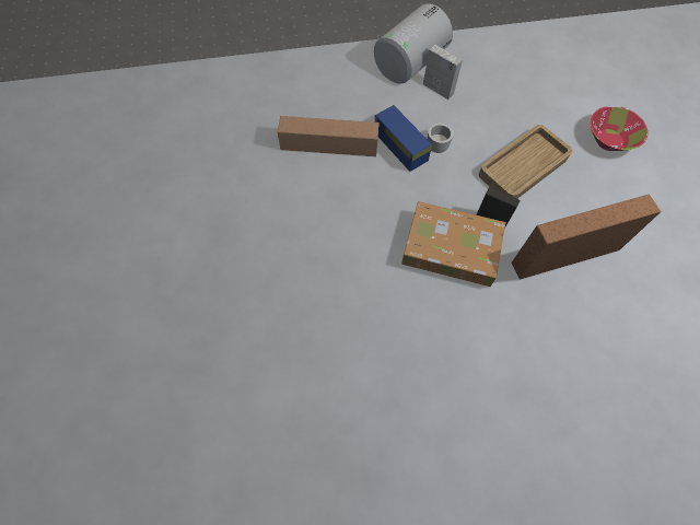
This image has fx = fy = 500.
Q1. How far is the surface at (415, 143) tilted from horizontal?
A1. roughly 0°

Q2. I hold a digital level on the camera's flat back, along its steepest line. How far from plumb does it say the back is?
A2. roughly 64°

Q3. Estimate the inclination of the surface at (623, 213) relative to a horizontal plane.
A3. roughly 0°

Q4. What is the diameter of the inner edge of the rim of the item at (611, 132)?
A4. roughly 76 millimetres

